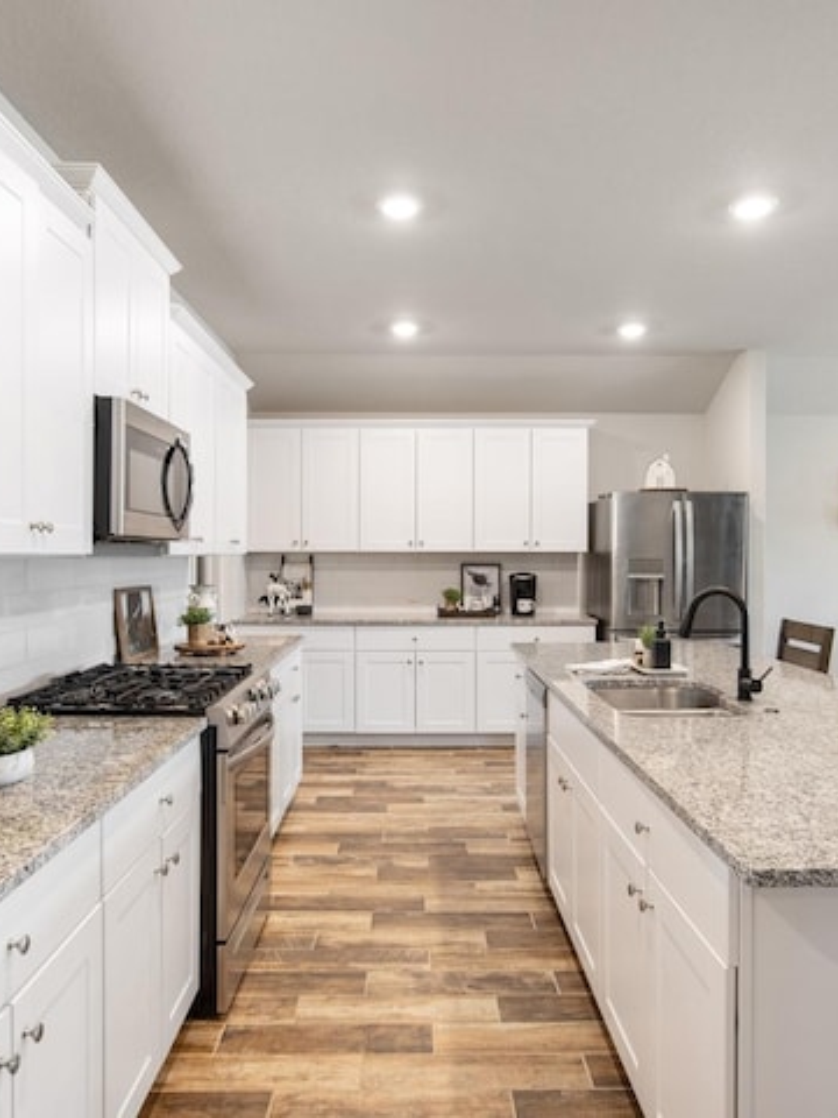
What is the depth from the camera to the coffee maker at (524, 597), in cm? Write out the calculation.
Edge pixels: (523, 571), (522, 617)
Physical span across the view ≈ 33.9 cm
Apparent span = √((523 − 522)² + (617 − 571)²) = 46 px
Focal length ≈ 790 px
Distance from the camera = focal length × physical span ÷ apparent span = 790 × 33.9 ÷ 46 = 582.2 cm
